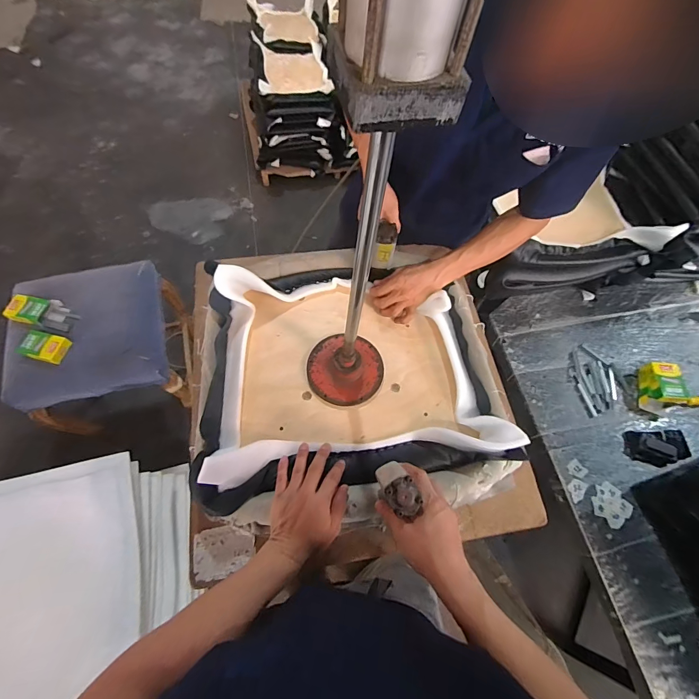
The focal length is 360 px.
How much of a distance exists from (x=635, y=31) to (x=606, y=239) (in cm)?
75.3

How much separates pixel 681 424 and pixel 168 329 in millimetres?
1795

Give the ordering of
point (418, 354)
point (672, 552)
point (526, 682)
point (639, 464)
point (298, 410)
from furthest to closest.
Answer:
point (639, 464)
point (672, 552)
point (418, 354)
point (298, 410)
point (526, 682)

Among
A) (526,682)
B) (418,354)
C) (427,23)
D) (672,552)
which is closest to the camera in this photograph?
(427,23)

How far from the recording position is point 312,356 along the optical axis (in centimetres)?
70.9

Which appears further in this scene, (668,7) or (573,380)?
(573,380)

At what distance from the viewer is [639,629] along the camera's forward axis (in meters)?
0.841

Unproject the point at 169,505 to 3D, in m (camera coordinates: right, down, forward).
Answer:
(-0.600, 0.520, 1.213)

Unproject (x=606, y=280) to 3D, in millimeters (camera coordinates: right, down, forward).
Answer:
(875, -233, 1239)

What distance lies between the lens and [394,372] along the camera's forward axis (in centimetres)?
72.0

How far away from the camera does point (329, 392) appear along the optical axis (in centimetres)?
67.7

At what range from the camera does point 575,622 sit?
140.1 centimetres

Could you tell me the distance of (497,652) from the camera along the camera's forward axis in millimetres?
380

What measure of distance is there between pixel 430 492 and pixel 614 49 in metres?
0.591

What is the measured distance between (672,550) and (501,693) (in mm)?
794

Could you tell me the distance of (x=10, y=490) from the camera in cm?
96.7

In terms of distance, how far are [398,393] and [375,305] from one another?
195 millimetres

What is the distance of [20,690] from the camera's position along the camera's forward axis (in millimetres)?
804

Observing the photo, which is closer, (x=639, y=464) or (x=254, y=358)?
(x=254, y=358)

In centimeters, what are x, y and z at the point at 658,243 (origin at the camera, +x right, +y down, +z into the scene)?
(86.0, -29.6, 101.5)

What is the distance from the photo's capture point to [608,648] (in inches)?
50.46

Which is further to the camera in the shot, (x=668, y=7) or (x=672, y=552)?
(x=672, y=552)

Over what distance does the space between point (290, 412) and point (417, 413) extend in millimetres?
237
